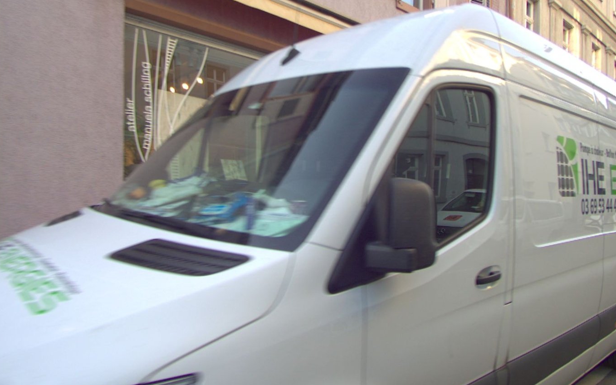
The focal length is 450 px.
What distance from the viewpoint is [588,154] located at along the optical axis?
10.4 feet

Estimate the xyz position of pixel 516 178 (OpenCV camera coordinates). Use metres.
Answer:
(1.05, -0.07, 2.38)

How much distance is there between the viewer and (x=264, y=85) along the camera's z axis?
229cm

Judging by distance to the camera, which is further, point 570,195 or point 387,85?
point 570,195

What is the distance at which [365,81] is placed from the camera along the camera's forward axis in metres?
1.90

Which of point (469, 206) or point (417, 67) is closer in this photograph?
point (417, 67)

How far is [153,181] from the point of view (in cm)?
251

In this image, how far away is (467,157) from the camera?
238cm

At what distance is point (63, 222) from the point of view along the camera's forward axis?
195 centimetres

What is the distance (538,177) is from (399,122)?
124 cm

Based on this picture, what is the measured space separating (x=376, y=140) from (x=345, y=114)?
0.53 ft

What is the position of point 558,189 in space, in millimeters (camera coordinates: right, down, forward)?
(1463, -13, 2773)

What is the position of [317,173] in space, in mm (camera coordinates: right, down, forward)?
(33, -70, 1695)

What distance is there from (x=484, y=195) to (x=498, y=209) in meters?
0.09

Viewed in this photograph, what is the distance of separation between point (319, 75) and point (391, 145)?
569 mm

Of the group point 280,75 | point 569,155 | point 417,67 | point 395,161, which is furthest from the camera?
point 569,155

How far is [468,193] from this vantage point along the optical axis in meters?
2.09

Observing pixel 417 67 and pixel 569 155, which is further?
pixel 569 155

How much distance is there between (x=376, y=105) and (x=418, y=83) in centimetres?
22

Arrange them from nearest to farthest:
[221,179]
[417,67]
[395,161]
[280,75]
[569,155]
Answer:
[395,161] → [417,67] → [221,179] → [280,75] → [569,155]

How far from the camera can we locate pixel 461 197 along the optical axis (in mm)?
2296

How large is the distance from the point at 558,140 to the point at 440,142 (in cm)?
123

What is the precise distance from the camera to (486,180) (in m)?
2.22
